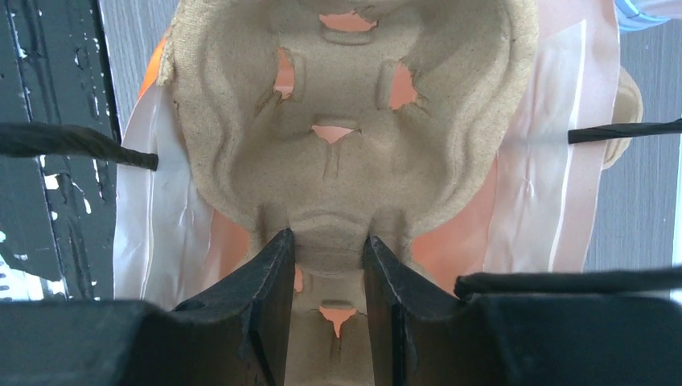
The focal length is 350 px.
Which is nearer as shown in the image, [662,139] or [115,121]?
[115,121]

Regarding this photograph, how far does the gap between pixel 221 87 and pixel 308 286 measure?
89mm

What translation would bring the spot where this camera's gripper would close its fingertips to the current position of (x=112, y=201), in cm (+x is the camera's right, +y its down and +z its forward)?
(-20.4, -1.4, 16.8)

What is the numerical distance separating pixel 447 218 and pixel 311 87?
74 mm

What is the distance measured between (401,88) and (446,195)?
1.83 inches

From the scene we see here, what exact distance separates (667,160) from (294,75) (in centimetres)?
59.9

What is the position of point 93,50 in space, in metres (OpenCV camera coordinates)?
(-0.212, -0.128, 0.300)

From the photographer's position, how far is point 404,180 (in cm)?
13.9

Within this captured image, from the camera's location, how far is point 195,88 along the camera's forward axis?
111mm

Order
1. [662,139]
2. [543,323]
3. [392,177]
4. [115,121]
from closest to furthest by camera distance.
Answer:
[543,323] < [392,177] < [115,121] < [662,139]

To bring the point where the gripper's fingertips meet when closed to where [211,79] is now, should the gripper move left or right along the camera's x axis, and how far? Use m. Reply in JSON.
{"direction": "left", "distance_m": 0.038}

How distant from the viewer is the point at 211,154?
12.3cm

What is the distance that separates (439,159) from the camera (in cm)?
12.6

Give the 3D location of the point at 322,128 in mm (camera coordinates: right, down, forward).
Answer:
(-6, -29, 148)

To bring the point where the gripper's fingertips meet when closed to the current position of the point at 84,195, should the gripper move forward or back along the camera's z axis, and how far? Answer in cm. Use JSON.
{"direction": "forward", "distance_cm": 16.2}

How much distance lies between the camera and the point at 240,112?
122mm

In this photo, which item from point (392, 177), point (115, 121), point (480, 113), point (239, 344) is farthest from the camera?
point (115, 121)

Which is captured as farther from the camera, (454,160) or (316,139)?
(316,139)

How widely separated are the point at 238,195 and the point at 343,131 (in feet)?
0.166

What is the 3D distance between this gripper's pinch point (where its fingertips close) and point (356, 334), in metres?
0.047

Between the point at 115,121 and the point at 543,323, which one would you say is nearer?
the point at 543,323

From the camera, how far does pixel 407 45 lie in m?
0.127

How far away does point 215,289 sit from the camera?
0.086 m

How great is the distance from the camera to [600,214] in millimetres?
469

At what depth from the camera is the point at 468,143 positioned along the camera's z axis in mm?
118

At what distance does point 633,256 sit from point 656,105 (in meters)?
0.213

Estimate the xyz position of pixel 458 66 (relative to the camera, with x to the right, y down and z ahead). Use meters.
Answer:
(0.040, -0.043, 0.113)
